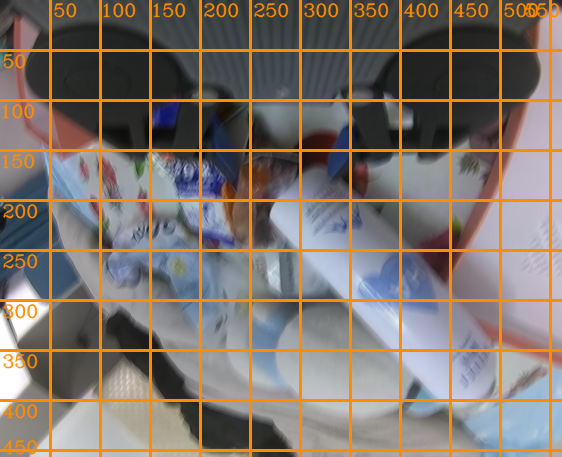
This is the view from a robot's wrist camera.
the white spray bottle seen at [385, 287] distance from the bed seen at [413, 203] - 75mm
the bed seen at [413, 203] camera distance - 179mm
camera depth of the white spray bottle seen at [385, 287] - 144mm
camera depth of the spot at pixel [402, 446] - 289mm
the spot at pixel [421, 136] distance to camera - 75mm
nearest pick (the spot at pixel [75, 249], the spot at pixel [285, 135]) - The spot at pixel [285, 135]
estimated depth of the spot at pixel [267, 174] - 159mm
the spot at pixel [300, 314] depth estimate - 231mm
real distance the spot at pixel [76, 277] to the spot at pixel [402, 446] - 1938mm
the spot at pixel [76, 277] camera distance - 1378mm
